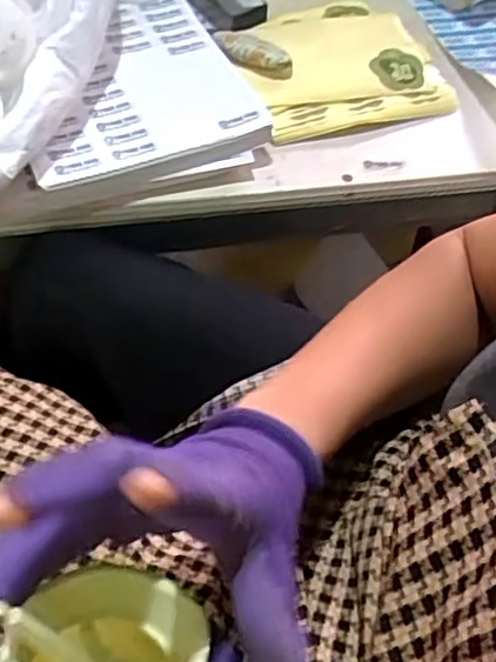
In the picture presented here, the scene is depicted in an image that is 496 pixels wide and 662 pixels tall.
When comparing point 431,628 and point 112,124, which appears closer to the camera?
point 431,628

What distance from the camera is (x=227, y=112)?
24.00 inches

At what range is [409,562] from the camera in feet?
1.058

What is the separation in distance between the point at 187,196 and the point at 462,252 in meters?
0.248

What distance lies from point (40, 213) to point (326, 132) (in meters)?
0.265

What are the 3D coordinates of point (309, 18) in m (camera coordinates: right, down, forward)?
(0.064, -0.323, 0.726)

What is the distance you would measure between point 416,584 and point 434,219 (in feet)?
1.381

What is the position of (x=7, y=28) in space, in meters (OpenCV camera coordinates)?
(-0.183, -0.230, 0.537)

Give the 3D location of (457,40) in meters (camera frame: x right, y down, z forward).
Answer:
(0.218, -0.302, 0.731)

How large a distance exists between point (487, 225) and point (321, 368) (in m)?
0.156

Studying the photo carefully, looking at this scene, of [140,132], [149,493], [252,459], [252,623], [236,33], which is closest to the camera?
[149,493]

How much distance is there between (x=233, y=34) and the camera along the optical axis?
68.3 cm

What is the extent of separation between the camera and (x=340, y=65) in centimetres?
67.5

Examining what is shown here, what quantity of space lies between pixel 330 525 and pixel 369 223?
311 millimetres

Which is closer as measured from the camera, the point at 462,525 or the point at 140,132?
the point at 462,525

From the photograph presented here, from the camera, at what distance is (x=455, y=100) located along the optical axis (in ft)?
2.194

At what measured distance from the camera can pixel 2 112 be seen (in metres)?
0.533

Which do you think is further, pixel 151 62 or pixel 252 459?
pixel 151 62

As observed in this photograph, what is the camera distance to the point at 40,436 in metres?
0.469

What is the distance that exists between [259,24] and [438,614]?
0.601 meters

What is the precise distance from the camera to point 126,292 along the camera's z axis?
0.572 metres

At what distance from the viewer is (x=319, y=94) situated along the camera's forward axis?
0.654m

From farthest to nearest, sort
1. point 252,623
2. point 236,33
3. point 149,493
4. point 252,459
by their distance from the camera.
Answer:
point 236,33
point 252,459
point 252,623
point 149,493
